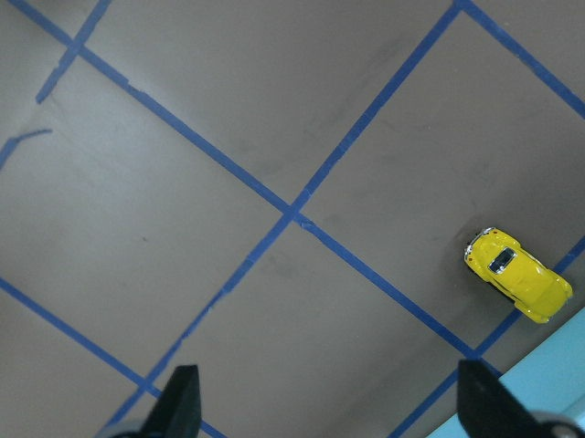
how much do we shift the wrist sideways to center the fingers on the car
For the car: 20.9 centimeters right.
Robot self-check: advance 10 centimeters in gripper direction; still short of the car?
yes
